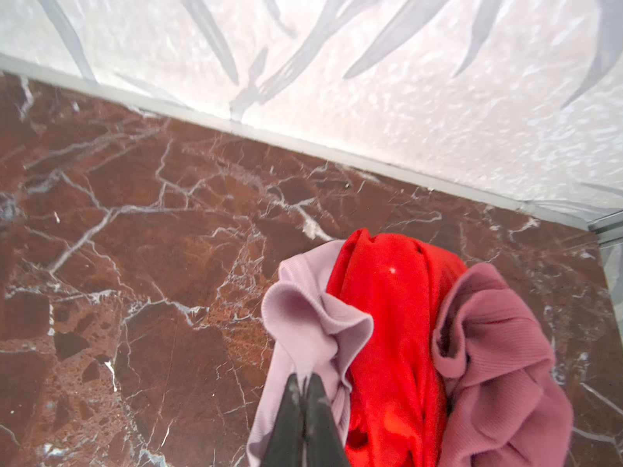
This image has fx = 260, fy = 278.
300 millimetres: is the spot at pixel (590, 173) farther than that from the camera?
Yes
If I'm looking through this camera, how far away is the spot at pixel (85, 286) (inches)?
That's 10.1 inches.
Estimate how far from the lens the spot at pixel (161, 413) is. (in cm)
That's 23.5 centimetres.
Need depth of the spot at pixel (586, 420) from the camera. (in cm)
The camera is 31.9 centimetres from the spot at pixel (586, 420).
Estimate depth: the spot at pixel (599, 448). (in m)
It's roughly 0.310 metres from the lens.
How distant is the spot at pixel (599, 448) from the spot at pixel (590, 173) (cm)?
Roughly 31.5 centimetres.
